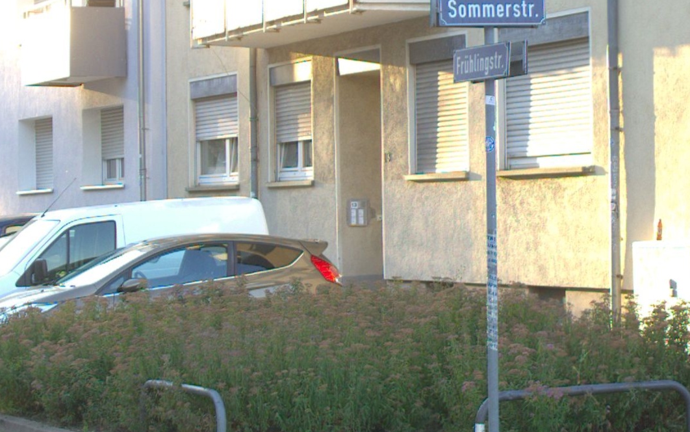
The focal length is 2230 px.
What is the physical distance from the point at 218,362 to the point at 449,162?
1158 cm

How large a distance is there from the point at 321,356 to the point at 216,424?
0.84m

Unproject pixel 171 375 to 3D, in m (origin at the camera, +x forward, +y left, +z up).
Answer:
(15.94, 1.25, -1.13)

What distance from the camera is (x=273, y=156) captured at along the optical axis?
31.1 meters

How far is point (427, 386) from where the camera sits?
15569mm

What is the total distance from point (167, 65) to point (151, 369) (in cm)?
1896

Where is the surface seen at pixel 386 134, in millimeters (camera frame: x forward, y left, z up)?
(28804, -532, 1049)

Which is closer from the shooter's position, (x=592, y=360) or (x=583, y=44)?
(x=592, y=360)

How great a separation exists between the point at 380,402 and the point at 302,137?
51.9 feet

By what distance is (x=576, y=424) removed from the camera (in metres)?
14.2

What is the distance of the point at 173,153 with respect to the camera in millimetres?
34742

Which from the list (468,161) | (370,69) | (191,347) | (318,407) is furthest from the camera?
(370,69)

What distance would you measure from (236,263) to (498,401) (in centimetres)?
929

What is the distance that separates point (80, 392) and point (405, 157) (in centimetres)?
1092

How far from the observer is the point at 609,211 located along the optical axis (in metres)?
22.8

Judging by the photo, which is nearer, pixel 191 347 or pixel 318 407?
pixel 318 407

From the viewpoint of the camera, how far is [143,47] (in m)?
35.7

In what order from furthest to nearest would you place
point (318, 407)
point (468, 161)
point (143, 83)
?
1. point (143, 83)
2. point (468, 161)
3. point (318, 407)

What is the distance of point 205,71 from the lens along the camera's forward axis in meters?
33.7

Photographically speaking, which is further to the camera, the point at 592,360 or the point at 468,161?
the point at 468,161

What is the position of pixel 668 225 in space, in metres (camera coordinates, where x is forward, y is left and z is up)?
(21.76, -3.15, -0.09)

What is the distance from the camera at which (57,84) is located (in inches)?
1592

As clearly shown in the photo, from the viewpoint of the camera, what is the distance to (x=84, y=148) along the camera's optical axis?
3900 centimetres
